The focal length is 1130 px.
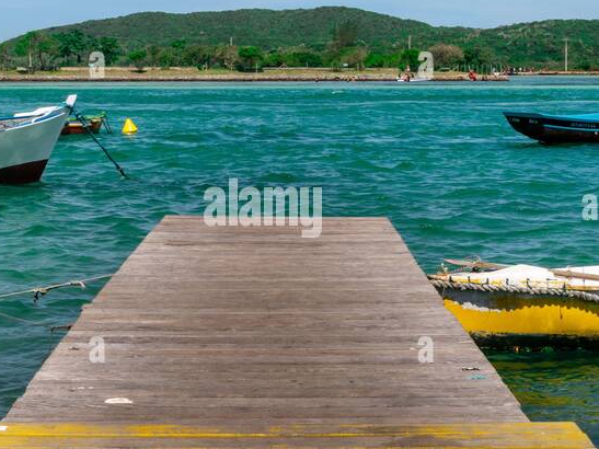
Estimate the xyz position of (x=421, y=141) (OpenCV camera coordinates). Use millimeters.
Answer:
(5500, -3741, 51598)

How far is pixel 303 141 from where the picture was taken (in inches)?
2004

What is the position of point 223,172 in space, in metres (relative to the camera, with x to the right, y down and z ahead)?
(-2.45, -1.68, 36.57)

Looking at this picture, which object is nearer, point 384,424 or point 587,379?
point 384,424

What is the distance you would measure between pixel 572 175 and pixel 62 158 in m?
18.5

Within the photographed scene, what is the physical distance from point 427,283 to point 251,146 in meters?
36.8

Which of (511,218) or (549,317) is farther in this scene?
(511,218)

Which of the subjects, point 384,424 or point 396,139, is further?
point 396,139

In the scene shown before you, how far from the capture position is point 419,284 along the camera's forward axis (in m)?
11.6

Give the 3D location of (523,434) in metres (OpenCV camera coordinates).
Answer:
(1.31, 1.23, 6.63)

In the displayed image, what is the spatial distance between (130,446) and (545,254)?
49.7 ft

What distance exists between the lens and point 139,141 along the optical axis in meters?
51.3

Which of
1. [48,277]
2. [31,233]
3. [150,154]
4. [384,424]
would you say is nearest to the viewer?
[384,424]

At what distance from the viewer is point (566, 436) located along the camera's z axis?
660 centimetres

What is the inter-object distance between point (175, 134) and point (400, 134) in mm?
11132

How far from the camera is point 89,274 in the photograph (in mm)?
18521

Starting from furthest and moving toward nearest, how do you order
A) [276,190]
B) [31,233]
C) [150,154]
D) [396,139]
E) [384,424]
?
[396,139]
[150,154]
[276,190]
[31,233]
[384,424]

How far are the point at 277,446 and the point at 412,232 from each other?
56.0 feet

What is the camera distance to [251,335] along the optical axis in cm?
923

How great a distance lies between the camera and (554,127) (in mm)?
47645

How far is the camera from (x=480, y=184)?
3324 cm

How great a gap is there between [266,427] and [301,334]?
2.56m

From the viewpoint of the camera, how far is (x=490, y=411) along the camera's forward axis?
23.4 ft
